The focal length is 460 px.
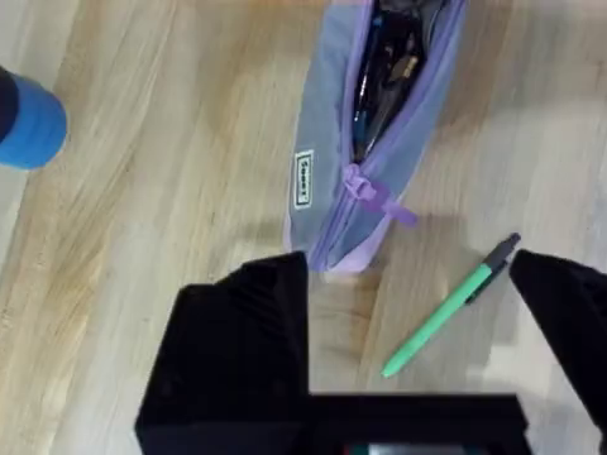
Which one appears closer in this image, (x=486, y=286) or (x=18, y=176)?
(x=486, y=286)

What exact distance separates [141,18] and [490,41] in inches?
11.61

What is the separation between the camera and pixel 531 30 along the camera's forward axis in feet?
1.19

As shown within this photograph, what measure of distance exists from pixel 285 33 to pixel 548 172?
238 millimetres

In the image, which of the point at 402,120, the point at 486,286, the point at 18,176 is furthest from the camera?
the point at 18,176

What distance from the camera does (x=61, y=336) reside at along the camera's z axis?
15.46 inches

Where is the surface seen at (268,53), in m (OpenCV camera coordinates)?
(-0.029, -0.146, 0.388)

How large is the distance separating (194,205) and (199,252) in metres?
0.04

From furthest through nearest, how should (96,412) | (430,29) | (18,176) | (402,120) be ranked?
(18,176) → (96,412) → (430,29) → (402,120)

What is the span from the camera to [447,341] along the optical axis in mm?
352

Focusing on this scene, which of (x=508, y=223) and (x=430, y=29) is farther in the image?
(x=508, y=223)

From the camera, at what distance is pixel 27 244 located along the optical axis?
403mm

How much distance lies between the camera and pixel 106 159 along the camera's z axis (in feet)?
1.31

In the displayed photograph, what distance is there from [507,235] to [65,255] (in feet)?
1.20

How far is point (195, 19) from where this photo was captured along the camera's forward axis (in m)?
0.40

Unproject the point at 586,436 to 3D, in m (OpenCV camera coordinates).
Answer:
(0.207, 0.153, 0.335)

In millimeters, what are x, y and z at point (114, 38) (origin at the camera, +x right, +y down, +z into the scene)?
(-166, -166, 408)

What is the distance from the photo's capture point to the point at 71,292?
1.294ft

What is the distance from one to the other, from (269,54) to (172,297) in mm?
219

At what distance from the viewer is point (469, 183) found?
1.179 feet

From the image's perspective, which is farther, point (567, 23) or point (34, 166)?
point (34, 166)

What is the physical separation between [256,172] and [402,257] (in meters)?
0.14

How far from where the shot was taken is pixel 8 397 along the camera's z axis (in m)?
0.39
